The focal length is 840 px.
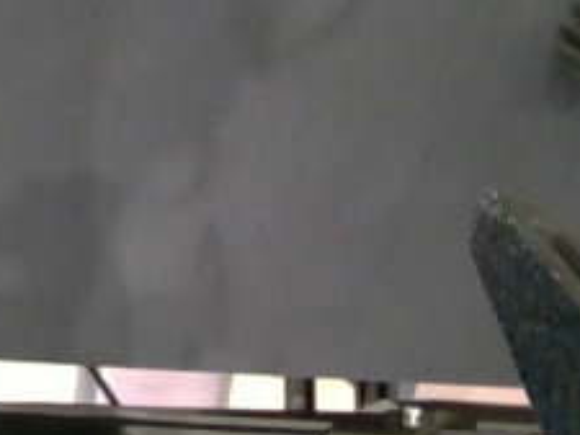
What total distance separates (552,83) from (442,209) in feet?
0.212

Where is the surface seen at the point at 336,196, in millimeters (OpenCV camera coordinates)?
(17, -8, 366)

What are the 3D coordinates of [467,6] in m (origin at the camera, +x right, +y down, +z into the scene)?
(0.064, -0.079, 0.340)

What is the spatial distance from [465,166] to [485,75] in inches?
1.52

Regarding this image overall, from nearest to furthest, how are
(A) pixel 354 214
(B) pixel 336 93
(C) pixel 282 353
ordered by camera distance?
1. (B) pixel 336 93
2. (A) pixel 354 214
3. (C) pixel 282 353

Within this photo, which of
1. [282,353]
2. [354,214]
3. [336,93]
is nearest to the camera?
[336,93]

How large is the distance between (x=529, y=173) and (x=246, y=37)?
5.34 inches

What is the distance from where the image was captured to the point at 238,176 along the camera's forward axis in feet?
1.154

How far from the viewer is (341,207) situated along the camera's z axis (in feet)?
1.211

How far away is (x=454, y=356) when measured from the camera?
1.379ft

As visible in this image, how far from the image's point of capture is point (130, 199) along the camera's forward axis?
0.346 metres

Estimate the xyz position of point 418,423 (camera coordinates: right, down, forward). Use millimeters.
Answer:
(73, 123, 529)

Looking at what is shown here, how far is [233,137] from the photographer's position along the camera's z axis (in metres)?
0.343

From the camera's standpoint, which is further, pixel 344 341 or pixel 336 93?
pixel 344 341

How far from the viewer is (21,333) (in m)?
0.366

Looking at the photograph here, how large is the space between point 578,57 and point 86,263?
208 mm

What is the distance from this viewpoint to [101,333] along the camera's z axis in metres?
0.375

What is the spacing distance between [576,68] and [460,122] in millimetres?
45

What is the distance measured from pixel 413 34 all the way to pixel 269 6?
0.187 ft

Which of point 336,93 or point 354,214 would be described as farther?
point 354,214

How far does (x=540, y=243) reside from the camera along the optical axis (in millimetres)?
121

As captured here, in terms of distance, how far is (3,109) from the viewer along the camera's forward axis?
31.5 cm

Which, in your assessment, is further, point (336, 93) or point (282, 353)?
point (282, 353)
